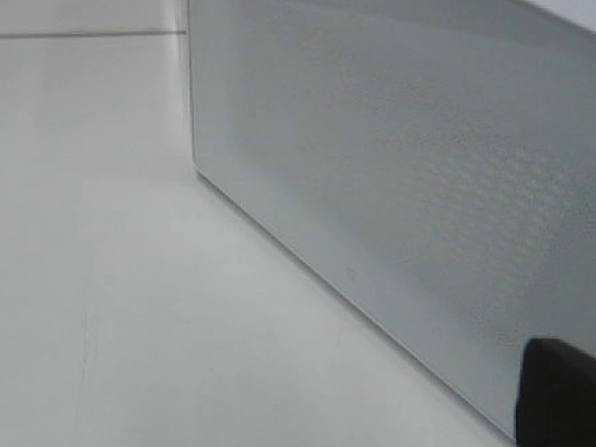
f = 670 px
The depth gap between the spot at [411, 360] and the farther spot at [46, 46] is 245 millimeters.
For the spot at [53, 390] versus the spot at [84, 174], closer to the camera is the spot at [53, 390].
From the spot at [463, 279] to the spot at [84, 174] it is 331 millimeters.
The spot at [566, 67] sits 272 millimeters from the camera.
